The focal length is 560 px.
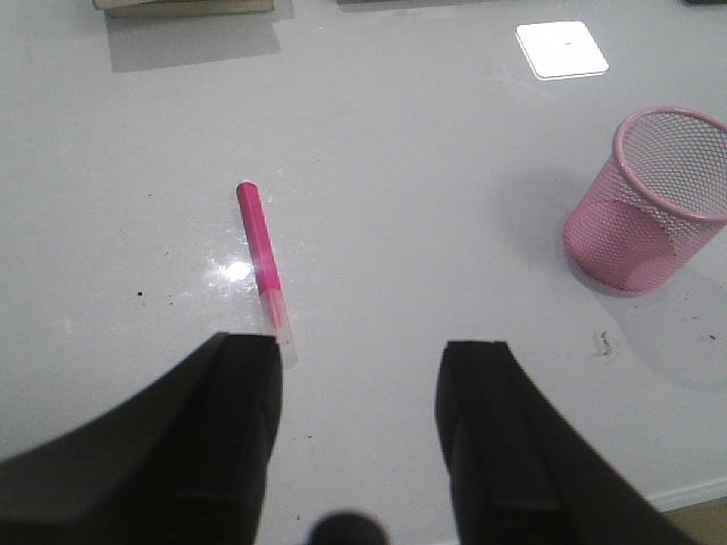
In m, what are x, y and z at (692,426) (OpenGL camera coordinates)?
(0.203, -0.111, -0.348)

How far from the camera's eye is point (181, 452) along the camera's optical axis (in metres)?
0.084

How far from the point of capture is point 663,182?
38.9 cm

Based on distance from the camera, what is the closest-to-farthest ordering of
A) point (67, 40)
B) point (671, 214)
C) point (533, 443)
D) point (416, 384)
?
point (533, 443) → point (671, 214) → point (416, 384) → point (67, 40)

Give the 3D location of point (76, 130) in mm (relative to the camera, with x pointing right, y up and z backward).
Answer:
(-231, 94, -450)

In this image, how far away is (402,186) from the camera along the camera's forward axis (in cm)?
43.6

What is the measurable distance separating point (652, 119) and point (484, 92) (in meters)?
0.170

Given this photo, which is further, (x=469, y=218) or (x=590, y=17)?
(x=590, y=17)

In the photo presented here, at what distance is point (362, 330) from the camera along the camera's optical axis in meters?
0.370

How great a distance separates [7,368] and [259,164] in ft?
0.715

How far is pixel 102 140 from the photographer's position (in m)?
0.446

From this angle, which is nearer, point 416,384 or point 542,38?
point 416,384

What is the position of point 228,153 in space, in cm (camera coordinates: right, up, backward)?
(-10.8, 7.5, -44.5)

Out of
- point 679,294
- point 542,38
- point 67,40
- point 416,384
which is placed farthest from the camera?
point 542,38

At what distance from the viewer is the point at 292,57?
51.0cm

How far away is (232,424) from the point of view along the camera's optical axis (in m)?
0.091

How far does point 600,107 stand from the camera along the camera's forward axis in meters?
0.494

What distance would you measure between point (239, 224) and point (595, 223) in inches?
9.78

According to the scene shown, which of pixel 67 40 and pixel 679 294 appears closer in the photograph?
pixel 679 294

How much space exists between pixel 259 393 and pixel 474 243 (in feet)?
1.082

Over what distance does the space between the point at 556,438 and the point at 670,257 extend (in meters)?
0.311

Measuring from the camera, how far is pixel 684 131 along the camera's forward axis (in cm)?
36.2

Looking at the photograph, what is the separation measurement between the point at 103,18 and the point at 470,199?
0.381 metres
